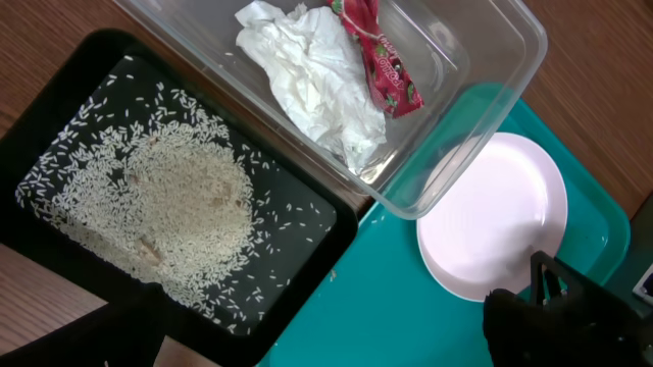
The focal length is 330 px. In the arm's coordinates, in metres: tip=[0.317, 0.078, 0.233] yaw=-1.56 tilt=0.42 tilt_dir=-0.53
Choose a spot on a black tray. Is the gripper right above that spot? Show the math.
Black tray: at (28, 234)
Where the gripper would land: (273, 195)
Error right in the picture ~ -0.211 m
Error up in the picture ~ -0.031 m
Picture right, in the arm's axes = (cos(yaw), sin(yaw)) = (cos(-1.56), sin(-1.56)) = (0.011, -1.000)
Picture up, in the arm's axes = (-sin(yaw), cos(yaw)) = (1.000, 0.011)
Move = error right * picture right + error up * picture up = -0.211 * (0.011, -1.000) + (-0.031) * (1.000, 0.011) = (-0.033, 0.211) m
New position = tip + move = (0.317, 0.078) + (-0.033, 0.211) = (0.284, 0.289) m
Length of the move = sqrt((-0.033)**2 + 0.211**2) = 0.214 m
Lined up (within 0.02 m)? 0.214 >= 0.02, so no
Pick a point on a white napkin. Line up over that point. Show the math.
White napkin: at (300, 45)
Where the gripper would land: (273, 195)
Error right in the picture ~ 0.022 m
Error up in the picture ~ 0.135 m
Picture right, in the arm's axes = (cos(yaw), sin(yaw)) = (cos(-1.56), sin(-1.56)) = (0.011, -1.000)
Picture up, in the arm's axes = (-sin(yaw), cos(yaw)) = (1.000, 0.011)
Move = error right * picture right + error up * picture up = 0.022 * (0.011, -1.000) + 0.135 * (1.000, 0.011) = (0.135, -0.021) m
New position = tip + move = (0.317, 0.078) + (0.135, -0.021) = (0.452, 0.057) m
Length of the move = sqrt(0.135**2 + (-0.021)**2) = 0.137 m
Lined up already (within 0.02 m)? 0.137 >= 0.02, so no
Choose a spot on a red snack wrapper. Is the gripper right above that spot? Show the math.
Red snack wrapper: at (398, 100)
Where the gripper would land: (273, 195)
Error right in the picture ~ 0.105 m
Error up in the picture ~ 0.088 m
Picture right, in the arm's axes = (cos(yaw), sin(yaw)) = (cos(-1.56), sin(-1.56)) = (0.011, -1.000)
Picture up, in the arm's axes = (-sin(yaw), cos(yaw)) = (1.000, 0.011)
Move = error right * picture right + error up * picture up = 0.105 * (0.011, -1.000) + 0.088 * (1.000, 0.011) = (0.089, -0.104) m
New position = tip + move = (0.317, 0.078) + (0.089, -0.104) = (0.406, -0.026) m
Length of the move = sqrt(0.089**2 + (-0.104)**2) = 0.137 m
Lined up (within 0.02 m)? 0.137 >= 0.02, so no
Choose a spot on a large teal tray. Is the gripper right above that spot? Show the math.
Large teal tray: at (380, 317)
Where the gripper would land: (273, 195)
Error right in the picture ~ 0.116 m
Error up in the picture ~ -0.139 m
Picture right, in the arm's axes = (cos(yaw), sin(yaw)) = (cos(-1.56), sin(-1.56)) = (0.011, -1.000)
Picture up, in the arm's axes = (-sin(yaw), cos(yaw)) = (1.000, 0.011)
Move = error right * picture right + error up * picture up = 0.116 * (0.011, -1.000) + (-0.139) * (1.000, 0.011) = (-0.138, -0.118) m
New position = tip + move = (0.317, 0.078) + (-0.138, -0.118) = (0.179, -0.040) m
Length of the move = sqrt((-0.138)**2 + (-0.118)**2) = 0.182 m
Lined up (within 0.02 m)? 0.182 >= 0.02, so no
